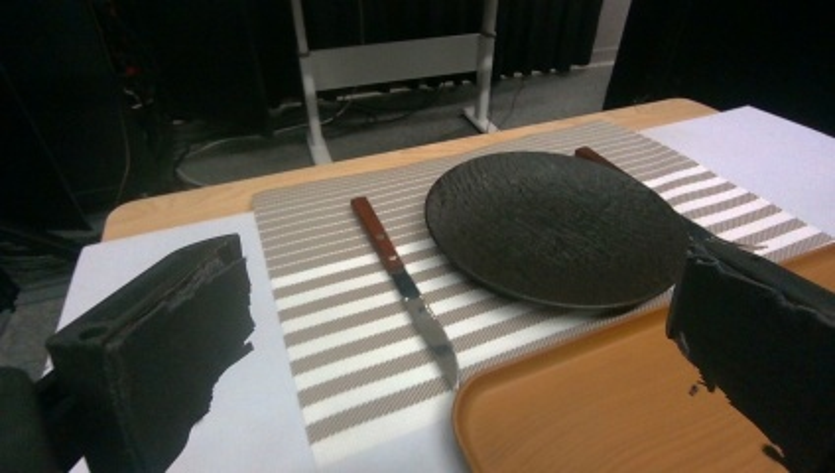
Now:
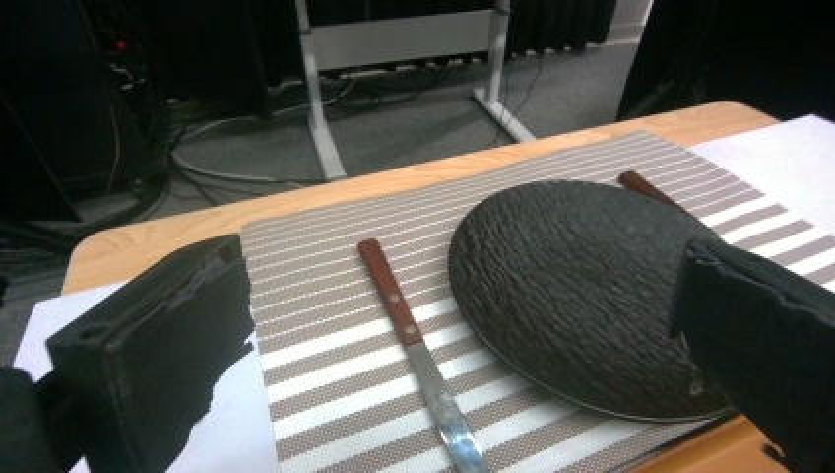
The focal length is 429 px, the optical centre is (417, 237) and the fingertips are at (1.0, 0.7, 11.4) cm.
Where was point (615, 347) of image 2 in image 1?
[559, 268]
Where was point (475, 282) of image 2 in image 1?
[447, 224]
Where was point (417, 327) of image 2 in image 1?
[398, 257]
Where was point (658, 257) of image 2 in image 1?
[602, 207]
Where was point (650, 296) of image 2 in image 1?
[592, 234]
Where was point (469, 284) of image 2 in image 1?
[442, 225]
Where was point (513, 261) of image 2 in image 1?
[479, 210]
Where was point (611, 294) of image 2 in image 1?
[560, 233]
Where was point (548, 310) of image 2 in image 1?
[506, 244]
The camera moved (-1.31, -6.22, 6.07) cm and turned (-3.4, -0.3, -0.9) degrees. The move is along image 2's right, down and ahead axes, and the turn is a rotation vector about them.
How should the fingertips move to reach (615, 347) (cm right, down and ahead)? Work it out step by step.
In image 1: (559, 268)
Lens distortion: small
Without the rotation = (559, 268) rotated by (3.4, 0.3, 0.9) degrees = (561, 245)
Shift in y = 245 - 347 = -102 px
Pixels from centre = 245 - 237 = 8 px
Depth = (focal length * move down - pixels from centre * move ahead) / shift = (429 * (-6.22) - 8 * 6.07) / (-102) = (-2668.38 - 48.56) / (-102) = -2716.94 / (-102) = 26.6 cm
Right of the camera = (x - centre x) * depth / focal length = (615 - 417) * 26.6 / 429 = 12.3 cm
Down from the camera = (y - centre y) * depth / focal length = (347 - 237) * 26.6 / 429 = 6.8 cm
From the fingertips = (right, down, depth) - fingertips = (12.3, 6.8, 26.6) - (1.0, 0.7, 11.4) = (11.3, 6.1, 15.2) cm
Would the fingertips close on that exact spot? no
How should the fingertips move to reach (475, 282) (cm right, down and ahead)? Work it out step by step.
In image 1: (447, 224)
Lens distortion: small
Without the rotation = (447, 224) rotated by (3.4, 0.3, 0.9) degrees = (450, 199)
Shift in y = 199 - 282 = -83 px
Pixels from centre = 199 - 237 = -38 px
Depth = (focal length * move down - pixels from centre * move ahead) / shift = (429 * (-6.22) - (-38) * 6.07) / (-83) = (-2668.38 - (-230.66)) / (-83) = -2437.72 / (-83) = 29.4 cm
Right of the camera = (x - centre x) * depth / focal length = (475 - 417) * 29.4 / 429 = 4.0 cm
Down from the camera = (y - centre y) * depth / focal length = (282 - 237) * 29.4 / 429 = 3.1 cm
From the fingertips = (right, down, depth) - fingertips = (4.0, 3.1, 29.4) - (1.0, 0.7, 11.4) = (3.0, 2.4, 18.0) cm
Would the fingertips close on that exact spot? no
